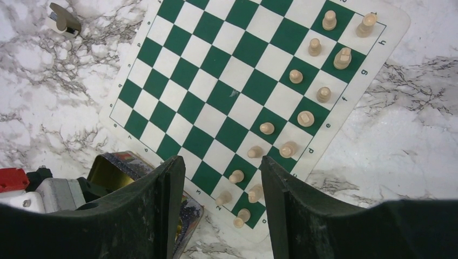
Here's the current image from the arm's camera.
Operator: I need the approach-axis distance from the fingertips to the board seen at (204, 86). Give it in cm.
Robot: Approximately 18.4cm
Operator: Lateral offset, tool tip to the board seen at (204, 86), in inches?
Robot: Left by 1.2in
